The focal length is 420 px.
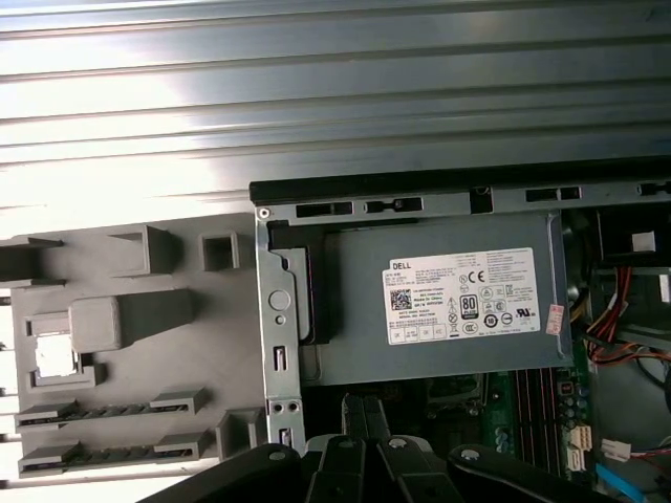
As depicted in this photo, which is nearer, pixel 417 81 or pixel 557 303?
pixel 557 303

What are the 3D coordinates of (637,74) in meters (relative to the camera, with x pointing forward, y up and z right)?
(0.376, 0.168, 0.278)

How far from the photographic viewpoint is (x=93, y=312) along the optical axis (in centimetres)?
21.9

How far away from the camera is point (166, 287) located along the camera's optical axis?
35.9cm

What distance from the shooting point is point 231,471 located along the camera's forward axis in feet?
0.31

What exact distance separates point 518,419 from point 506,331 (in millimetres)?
180

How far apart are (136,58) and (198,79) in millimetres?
60

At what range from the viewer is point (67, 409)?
344 millimetres

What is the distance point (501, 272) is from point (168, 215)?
0.29 m

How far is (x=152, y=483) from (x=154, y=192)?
0.836ft

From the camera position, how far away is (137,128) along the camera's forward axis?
0.37m

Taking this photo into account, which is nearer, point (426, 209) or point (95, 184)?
point (426, 209)

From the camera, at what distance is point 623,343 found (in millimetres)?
326

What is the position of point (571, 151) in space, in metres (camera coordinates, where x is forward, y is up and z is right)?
(0.374, 0.096, 0.215)

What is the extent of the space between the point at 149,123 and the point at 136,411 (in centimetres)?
25.1

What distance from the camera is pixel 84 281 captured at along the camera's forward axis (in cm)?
35.9

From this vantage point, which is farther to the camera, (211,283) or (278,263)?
(211,283)

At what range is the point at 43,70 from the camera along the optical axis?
1.218ft

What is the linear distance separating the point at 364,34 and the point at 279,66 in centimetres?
8.3

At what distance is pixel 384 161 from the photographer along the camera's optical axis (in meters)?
0.37

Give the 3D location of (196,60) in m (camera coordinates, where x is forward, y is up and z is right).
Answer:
(0.373, 0.179, -0.126)
